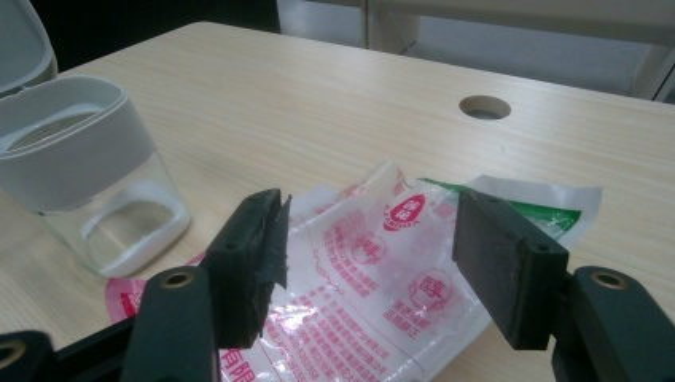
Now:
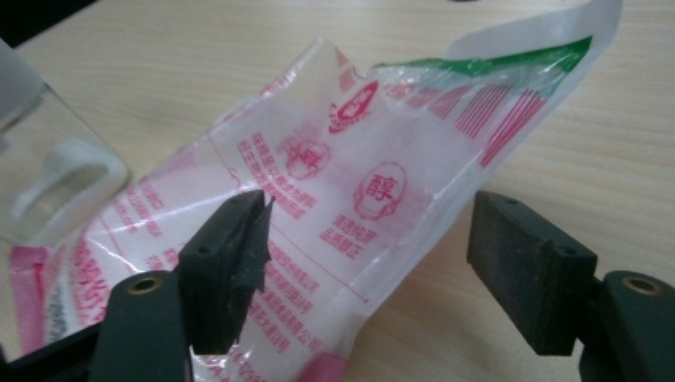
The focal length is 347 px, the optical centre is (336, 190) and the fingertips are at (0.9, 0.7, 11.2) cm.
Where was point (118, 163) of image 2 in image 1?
[184, 209]
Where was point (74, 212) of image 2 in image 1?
[142, 249]
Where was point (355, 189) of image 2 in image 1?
[410, 282]
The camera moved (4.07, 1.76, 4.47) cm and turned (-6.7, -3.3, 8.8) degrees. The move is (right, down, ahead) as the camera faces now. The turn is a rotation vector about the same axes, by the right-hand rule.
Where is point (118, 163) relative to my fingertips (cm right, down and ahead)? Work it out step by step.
Match in image 1: (184, 209)
Lens distortion: small
Without the rotation = (184, 209) rotated by (6.7, 3.3, -8.8) degrees = (209, 190)
Parallax in x = 209 - 118 = 91 px
Pixels from centre = 209 - 336 = -127 px
Depth = (focal length * move right - pixels from centre * move ahead) / parallax = (347 * 4.07 - (-127) * 4.47) / 91 = (1412.29 - (-567.69)) / 91 = 1979.98 / 91 = 21.8 cm
Right of the camera = (x - centre x) * depth / focal length = (118 - 336) * 21.8 / 347 = -13.7 cm
Down from the camera = (y - centre y) * depth / focal length = (163 - 190) * 21.8 / 347 = -1.7 cm
From the fingertips = (right, down, depth) - fingertips = (-13.7, -1.7, 21.8) - (0.9, 0.7, 11.2) = (-14.6, -2.4, 10.6) cm
Would the fingertips close on that exact spot? no
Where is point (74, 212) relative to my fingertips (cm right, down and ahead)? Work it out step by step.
Match in image 1: (142, 249)
Lens distortion: small
Without the rotation = (142, 249) rotated by (6.7, 3.3, -8.8) degrees = (178, 233)
Parallax in x = 178 - 74 = 104 px
Pixels from centre = 178 - 336 = -158 px
Depth = (focal length * move right - pixels from centre * move ahead) / parallax = (347 * 4.07 - (-158) * 4.47) / 104 = (1412.29 - (-706.26)) / 104 = 2118.55 / 104 = 20.4 cm
Right of the camera: about -15.6 cm
Down from the camera: about 1.3 cm
From the fingertips = (right, down, depth) - fingertips = (-15.6, 1.3, 20.4) - (0.9, 0.7, 11.2) = (-16.5, 0.6, 9.2) cm
Would the fingertips close on that exact spot? no
